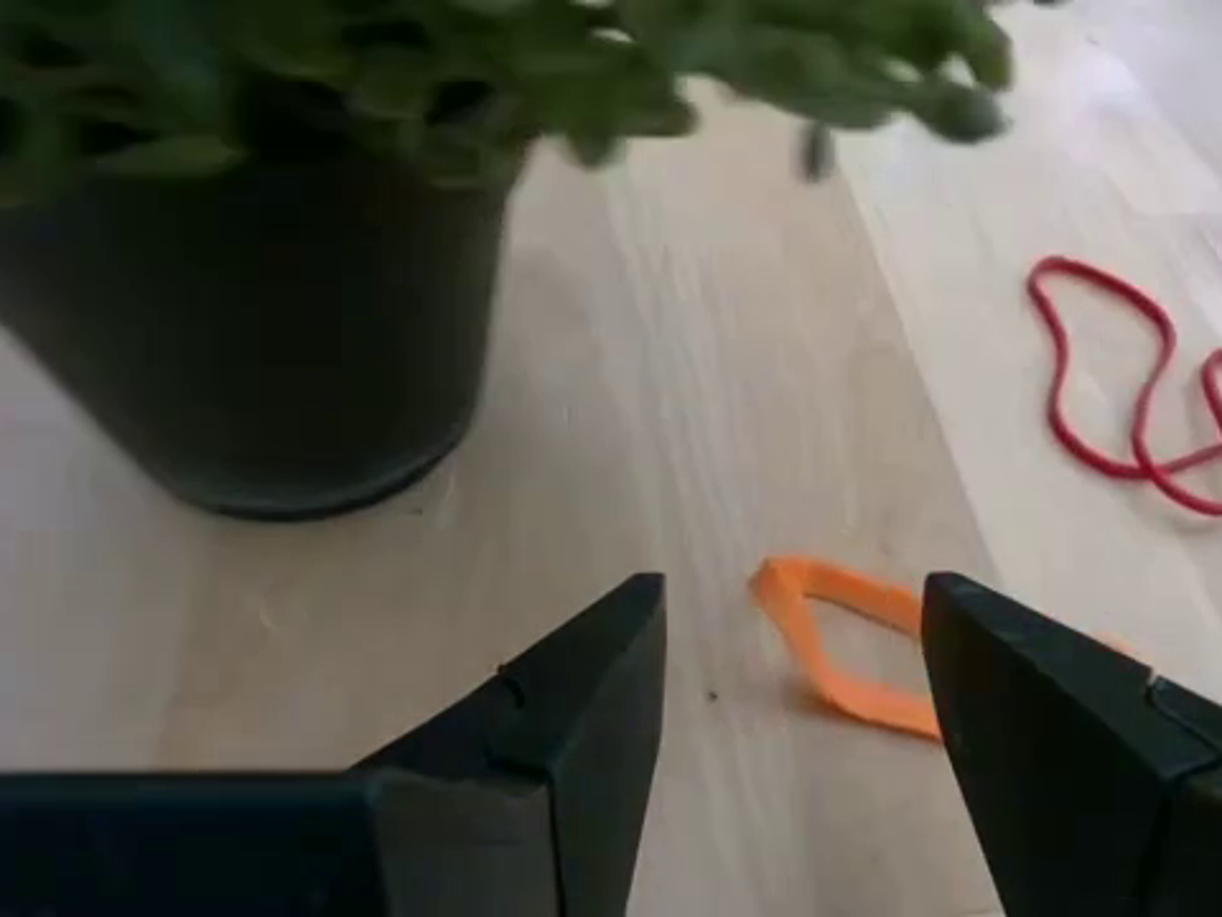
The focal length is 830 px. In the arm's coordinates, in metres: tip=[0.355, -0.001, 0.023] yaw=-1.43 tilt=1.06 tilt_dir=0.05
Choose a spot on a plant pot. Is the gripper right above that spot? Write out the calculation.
Plant pot: pixel (225, 281)
Going straight down, the gripper lands at: (745, 704)
Offset right in the picture ≈ -0.070 m
Offset up in the picture ≈ 0.019 m
Picture right, in the arm's axes = (cos(yaw), sin(yaw)) = (cos(-1.43), sin(-1.43)) = (0.140, -0.990)
Picture up, in the arm's axes = (-sin(yaw), cos(yaw)) = (0.990, 0.140)
Move = offset right * picture right + offset up * picture up = -0.070 * (0.140, -0.990) + 0.019 * (0.990, 0.140) = (0.009, 0.072) m
New position = tip + move = (0.355, -0.001) + (0.009, 0.072) = (0.364, 0.071) m
Length of the move = sqrt(0.009^2 + 0.072^2) = 0.073 m
Lined up (within 0.02 m)? 0.073 >= 0.02, so no
